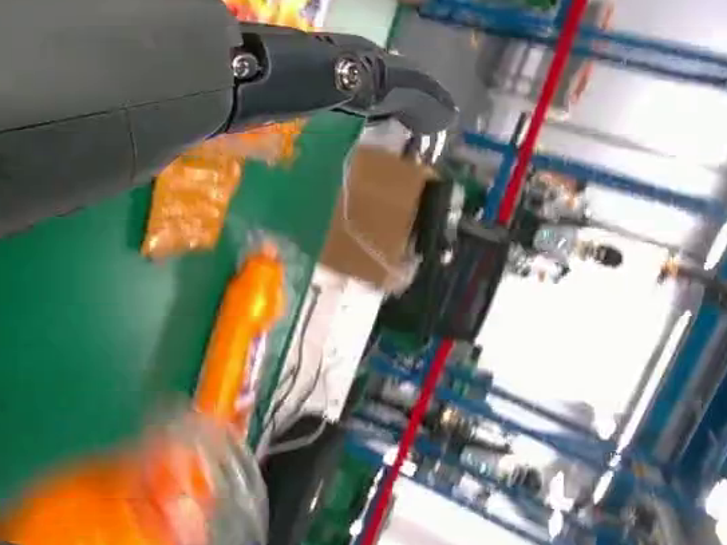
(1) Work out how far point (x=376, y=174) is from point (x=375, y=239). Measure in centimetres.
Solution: 9.2
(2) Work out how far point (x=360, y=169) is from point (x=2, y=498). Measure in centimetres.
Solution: 58.7
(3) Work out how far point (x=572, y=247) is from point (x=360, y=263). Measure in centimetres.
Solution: 217.9
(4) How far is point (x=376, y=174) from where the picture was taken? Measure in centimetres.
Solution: 82.7
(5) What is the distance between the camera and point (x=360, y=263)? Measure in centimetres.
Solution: 84.4
